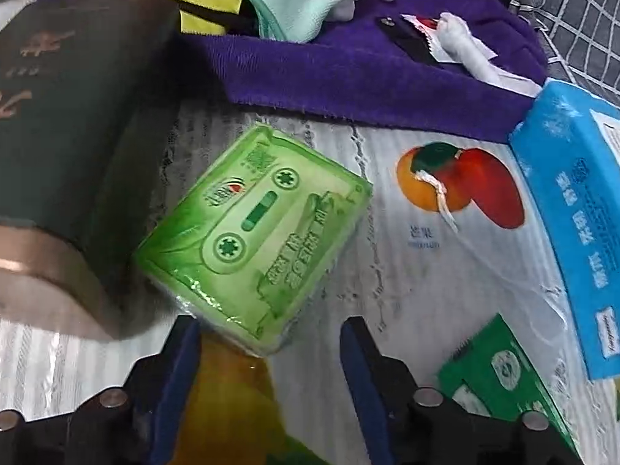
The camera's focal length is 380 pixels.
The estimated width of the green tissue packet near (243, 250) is 5.3 centimeters.
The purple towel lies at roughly 16.2 centimeters from the camera.
